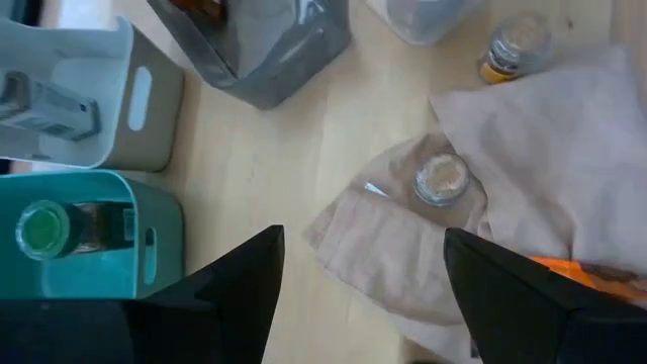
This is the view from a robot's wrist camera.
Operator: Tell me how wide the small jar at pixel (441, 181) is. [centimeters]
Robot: 4.0 cm or so.
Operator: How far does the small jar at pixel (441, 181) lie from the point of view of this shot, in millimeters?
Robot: That's 239 mm.
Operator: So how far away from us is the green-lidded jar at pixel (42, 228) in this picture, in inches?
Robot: That's 9.4 in.
